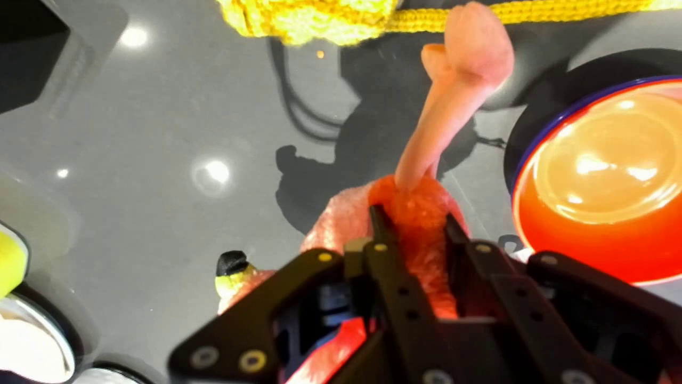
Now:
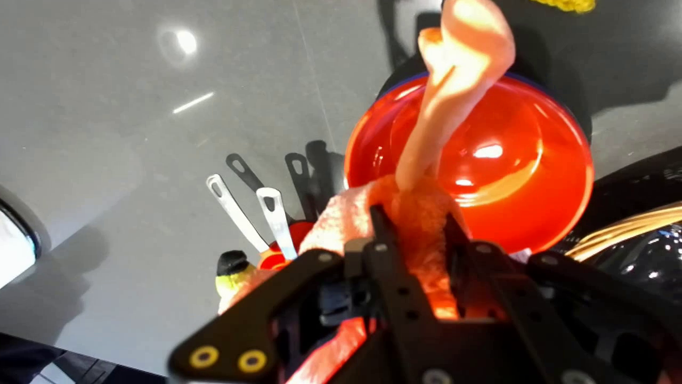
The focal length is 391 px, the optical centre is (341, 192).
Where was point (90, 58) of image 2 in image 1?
[214, 207]
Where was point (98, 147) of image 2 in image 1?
hidden
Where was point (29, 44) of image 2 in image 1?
[155, 214]
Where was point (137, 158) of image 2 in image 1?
hidden
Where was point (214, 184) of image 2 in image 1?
hidden
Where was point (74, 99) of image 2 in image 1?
[201, 249]
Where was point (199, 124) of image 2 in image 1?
hidden
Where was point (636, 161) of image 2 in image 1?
out of view
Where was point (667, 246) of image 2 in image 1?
out of view
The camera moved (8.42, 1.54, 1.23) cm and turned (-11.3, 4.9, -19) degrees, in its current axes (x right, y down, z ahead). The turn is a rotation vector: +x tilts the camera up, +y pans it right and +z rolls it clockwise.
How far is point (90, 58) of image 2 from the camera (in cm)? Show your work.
Same point in image 1: (214, 207)
Lens distortion: small
Corrected for the turn = (214, 207) rotated by (11.3, -4.9, 19) degrees = (188, 79)
Shift in x = 188 - 90 = 98 px
Pixels from centre = 188 - 341 = -153 px
Depth = (focal length · move right - pixels from centre · move ahead) / shift = (391 · 8.42 - (-153) · 1.23) / 98 = (3292.22 - (-188.19)) / 98 = 3480.41 / 98 = 35.5 cm
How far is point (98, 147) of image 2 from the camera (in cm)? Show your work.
Same point in image 1: hidden, so can't triangulate
Depth by eye ≈ 42.1 cm
